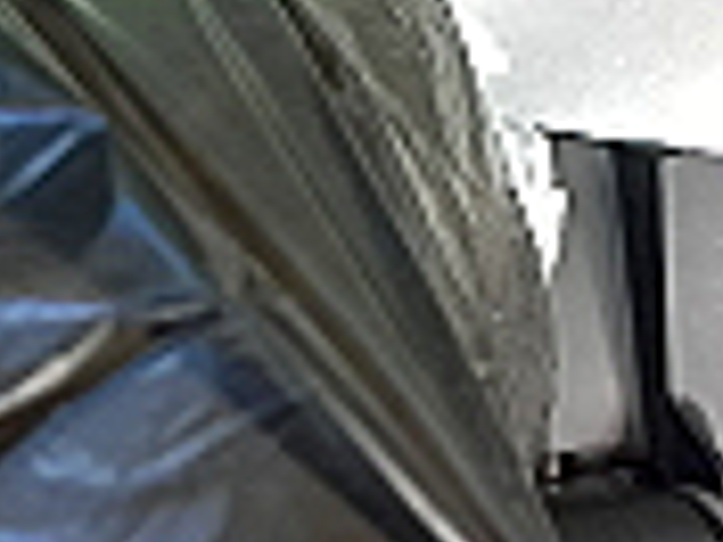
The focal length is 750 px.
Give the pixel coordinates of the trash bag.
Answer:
(160, 266)

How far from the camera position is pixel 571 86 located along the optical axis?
878 millimetres

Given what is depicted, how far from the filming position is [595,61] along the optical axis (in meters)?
0.876

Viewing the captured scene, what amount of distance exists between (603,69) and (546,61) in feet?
0.233

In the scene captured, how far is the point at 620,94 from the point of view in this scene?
2.899 ft

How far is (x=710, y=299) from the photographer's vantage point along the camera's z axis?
0.550 meters

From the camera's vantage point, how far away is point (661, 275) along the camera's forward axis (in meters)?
0.542

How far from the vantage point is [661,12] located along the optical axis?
0.883 meters

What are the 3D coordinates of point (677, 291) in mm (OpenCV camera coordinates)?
(231, 15, 540)

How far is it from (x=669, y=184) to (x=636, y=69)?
388 mm

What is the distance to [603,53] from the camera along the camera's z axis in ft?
2.876

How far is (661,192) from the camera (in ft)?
1.807

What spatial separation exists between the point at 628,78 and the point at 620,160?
36.4cm

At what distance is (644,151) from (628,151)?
0.52 inches

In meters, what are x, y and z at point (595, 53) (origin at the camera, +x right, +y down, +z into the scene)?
(0.278, -0.258, 0.875)
